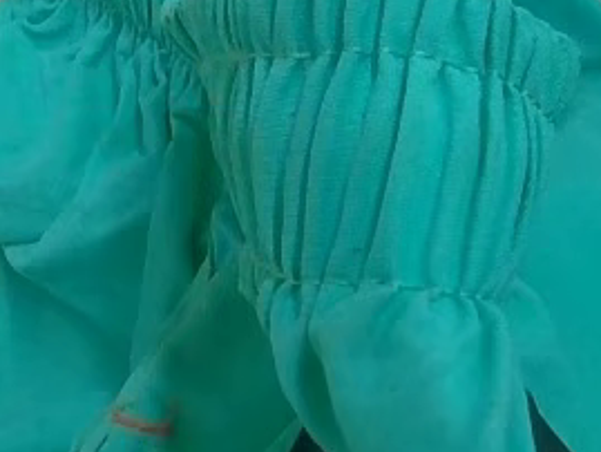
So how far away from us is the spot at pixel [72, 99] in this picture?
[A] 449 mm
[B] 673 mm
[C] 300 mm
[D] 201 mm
[D]
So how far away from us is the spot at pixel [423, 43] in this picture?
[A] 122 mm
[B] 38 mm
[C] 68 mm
[C]
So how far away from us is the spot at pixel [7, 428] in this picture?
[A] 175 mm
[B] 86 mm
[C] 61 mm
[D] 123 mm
[A]
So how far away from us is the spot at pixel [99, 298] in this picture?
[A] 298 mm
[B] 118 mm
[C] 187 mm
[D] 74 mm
[C]
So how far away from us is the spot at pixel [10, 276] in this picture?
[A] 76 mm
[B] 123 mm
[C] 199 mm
[C]
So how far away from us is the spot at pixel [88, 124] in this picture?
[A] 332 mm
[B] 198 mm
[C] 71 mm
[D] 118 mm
[B]
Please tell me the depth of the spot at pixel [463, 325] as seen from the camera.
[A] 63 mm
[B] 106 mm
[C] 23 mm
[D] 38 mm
[A]
